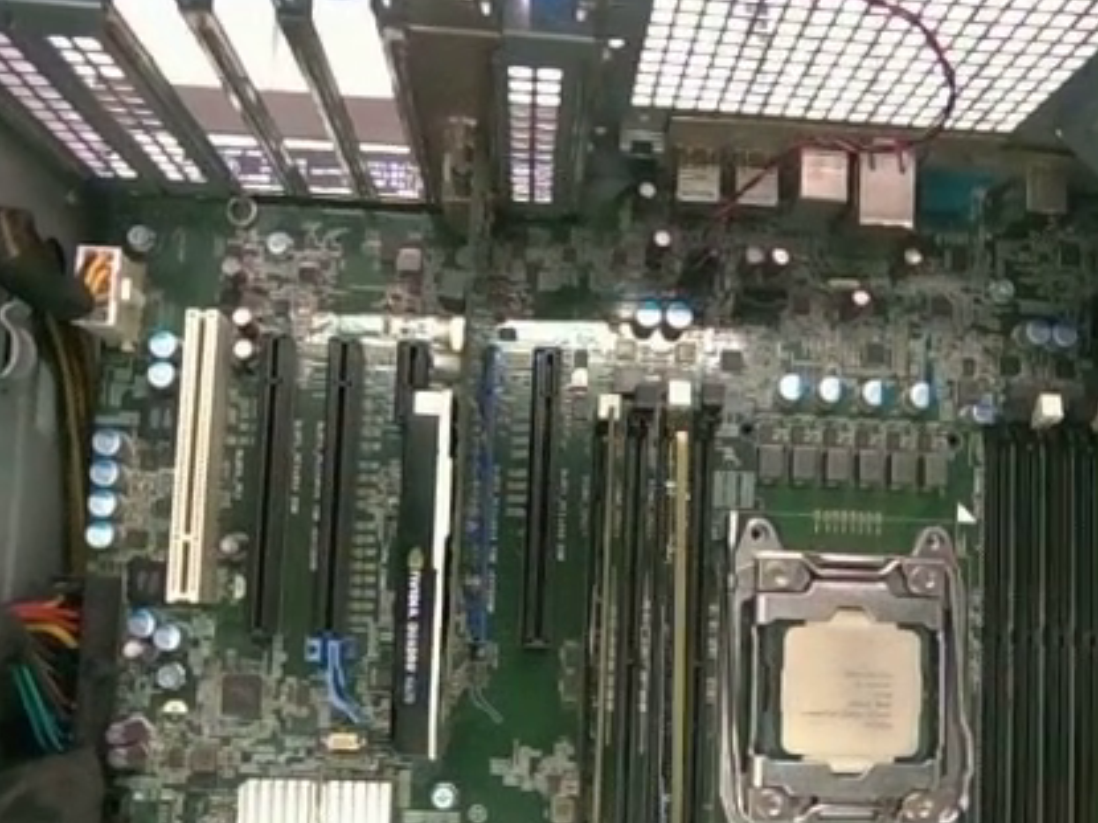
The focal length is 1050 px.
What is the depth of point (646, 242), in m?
0.330
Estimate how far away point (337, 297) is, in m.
0.322
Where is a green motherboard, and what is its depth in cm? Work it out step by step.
Pixel: (752, 400)
Edge pixels: (125, 655), (984, 633)
Size in pixels = √((984 − 125)² + (655 − 633)²) = 859 px
True size ≈ 25.9 cm
Depth = focal length × true size ÷ size in pixels = 1050 × 25.9 ÷ 859 = 31.7 cm
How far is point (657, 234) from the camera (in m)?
0.320
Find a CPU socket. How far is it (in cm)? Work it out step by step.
Pixel: (847, 731)
Edge pixels: (720, 686), (964, 686)
Size in pixels = 964 − 720 = 244 px
True size ≈ 7.6 cm
Depth = focal length × true size ÷ size in pixels = 1050 × 7.6 ÷ 244 = 32.7 cm
